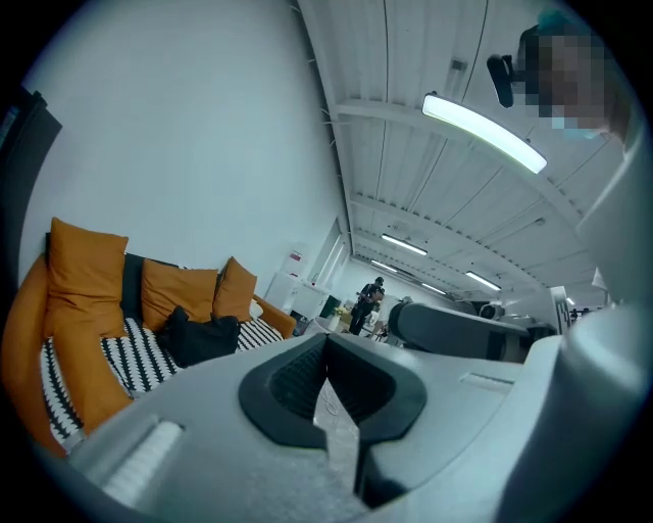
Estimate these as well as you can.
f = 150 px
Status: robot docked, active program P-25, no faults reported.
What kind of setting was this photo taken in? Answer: It was taken indoors, in a large room with white walls and a high, beamed white ceiling.
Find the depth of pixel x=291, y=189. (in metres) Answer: 1.7 m
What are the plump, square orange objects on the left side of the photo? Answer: They are cushions.
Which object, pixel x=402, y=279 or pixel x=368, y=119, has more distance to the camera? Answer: pixel x=402, y=279
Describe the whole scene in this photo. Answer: A wide-angle view shows a large white room with an orange sofa on the left, topped with cushions and black-and-white patterned fabric. A pale surface with a black-edged opening fills the foreground, and someone with a blurred face leans in at the upper right. Another person in dark clothes stands in the background under long ceiling lights.
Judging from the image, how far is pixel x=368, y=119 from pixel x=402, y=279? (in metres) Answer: 5.3 m
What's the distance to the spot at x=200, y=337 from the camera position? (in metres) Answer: 0.6 m
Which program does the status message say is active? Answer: The active program is P-25.
